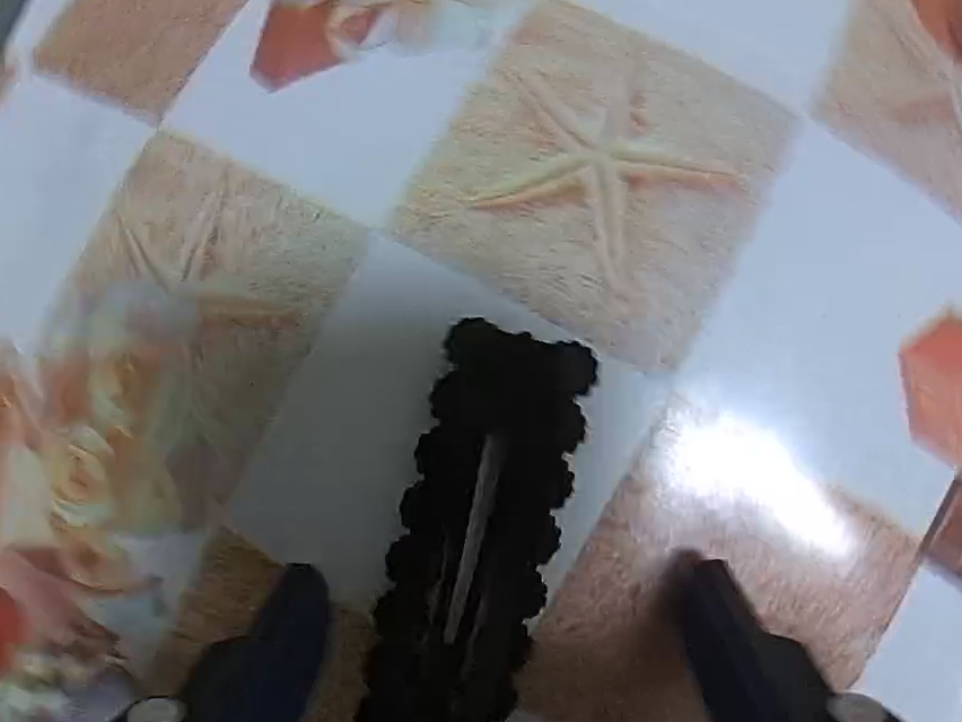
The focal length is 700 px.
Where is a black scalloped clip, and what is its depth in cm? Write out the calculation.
Position in the image: (466, 586)
Opposite edges: (404, 528), (543, 563)
Apparent size = √((543 − 404)² + (563 − 528)²) = 143 px
Physical size ≈ 2.7 cm
Distance = focal length × physical size / apparent size = 700 × 2.7 / 143 = 13.2 cm
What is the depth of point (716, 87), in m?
0.136
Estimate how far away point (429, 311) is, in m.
0.135
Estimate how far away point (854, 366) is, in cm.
12.9
